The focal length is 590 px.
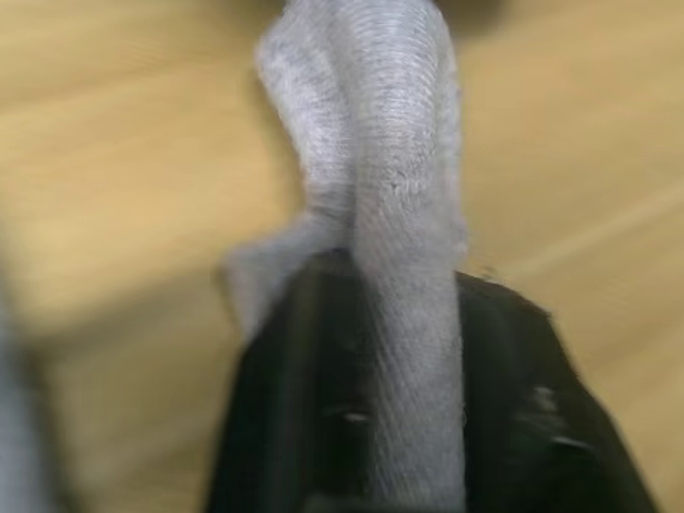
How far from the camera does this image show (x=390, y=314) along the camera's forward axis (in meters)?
0.075

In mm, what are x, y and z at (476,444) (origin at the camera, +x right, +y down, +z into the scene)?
(15, 21, 66)

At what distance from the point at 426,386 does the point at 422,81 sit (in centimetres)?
5.4

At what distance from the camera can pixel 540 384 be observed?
0.214ft

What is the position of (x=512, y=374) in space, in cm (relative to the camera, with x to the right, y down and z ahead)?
(1.9, 1.3, 6.6)

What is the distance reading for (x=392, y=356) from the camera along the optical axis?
7.1 cm

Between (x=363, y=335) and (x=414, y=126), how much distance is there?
3.7 centimetres

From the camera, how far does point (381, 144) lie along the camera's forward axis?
90 millimetres

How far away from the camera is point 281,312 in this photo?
7.3 cm

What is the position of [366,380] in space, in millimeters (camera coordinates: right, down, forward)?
(3, 15, 71)

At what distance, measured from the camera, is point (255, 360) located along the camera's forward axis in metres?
0.069

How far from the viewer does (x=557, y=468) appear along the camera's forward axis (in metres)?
0.060

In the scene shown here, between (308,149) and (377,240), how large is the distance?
37 mm

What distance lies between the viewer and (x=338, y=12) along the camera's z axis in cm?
10.6

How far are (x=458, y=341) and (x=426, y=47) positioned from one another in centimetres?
5.5

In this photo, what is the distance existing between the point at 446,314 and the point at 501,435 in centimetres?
1.7

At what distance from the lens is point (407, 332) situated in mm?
73

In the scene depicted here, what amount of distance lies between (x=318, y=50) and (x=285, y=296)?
56 mm
